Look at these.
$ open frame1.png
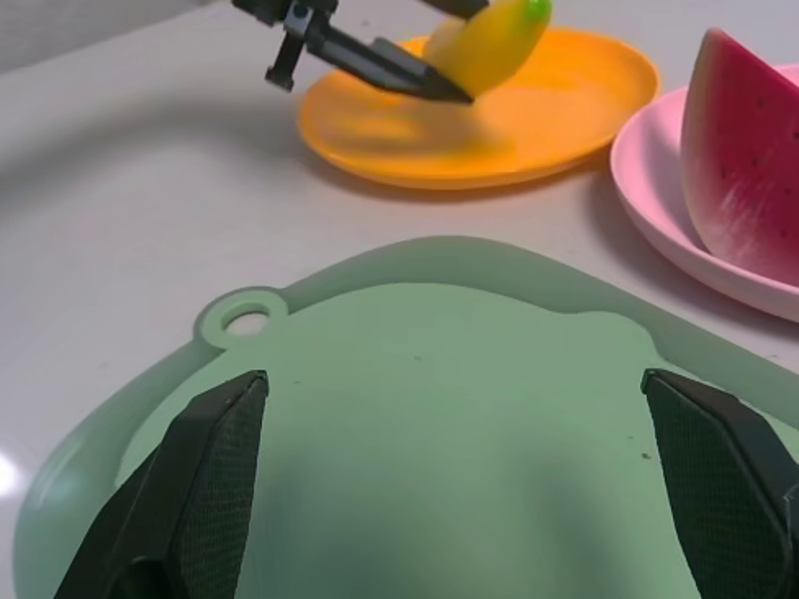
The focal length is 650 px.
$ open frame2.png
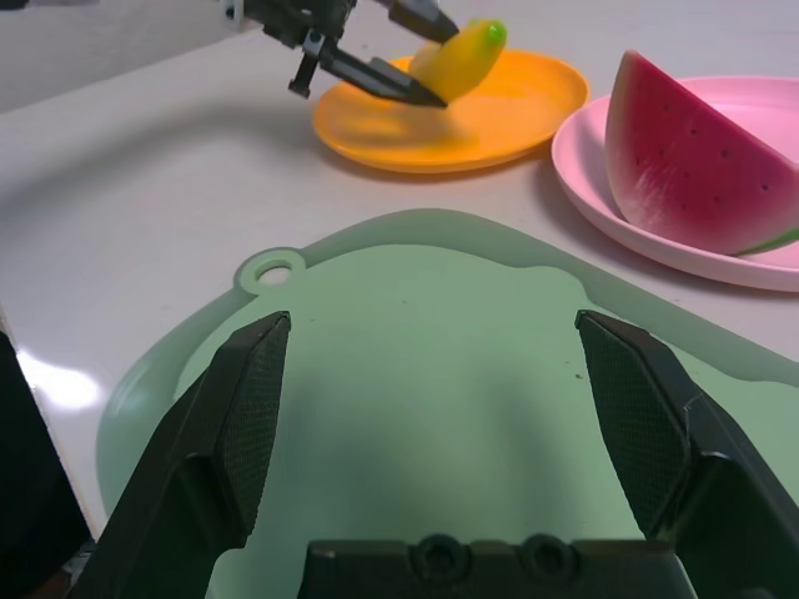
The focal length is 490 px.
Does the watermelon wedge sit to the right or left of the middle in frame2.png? Right.
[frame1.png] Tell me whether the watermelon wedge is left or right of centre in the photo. Right.
